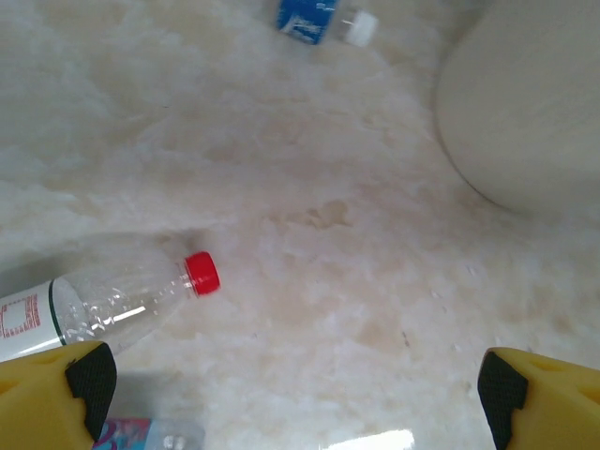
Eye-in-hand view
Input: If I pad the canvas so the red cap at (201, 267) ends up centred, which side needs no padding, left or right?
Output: Right.
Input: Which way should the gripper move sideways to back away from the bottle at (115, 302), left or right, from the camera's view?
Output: Right.
